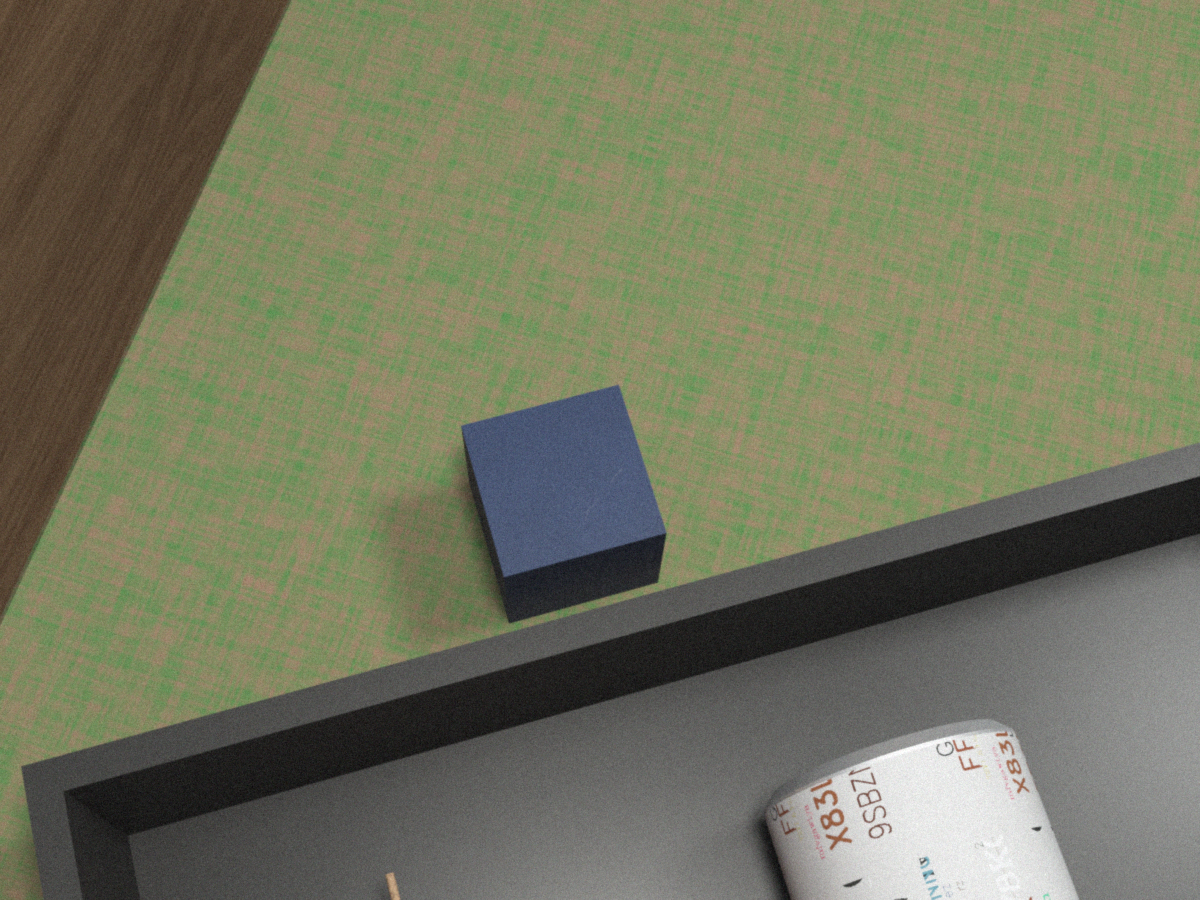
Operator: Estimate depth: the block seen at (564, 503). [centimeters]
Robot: 50.6 centimetres
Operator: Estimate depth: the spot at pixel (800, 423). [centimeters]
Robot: 57.0 centimetres
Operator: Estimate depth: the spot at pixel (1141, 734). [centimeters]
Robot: 53.1 centimetres
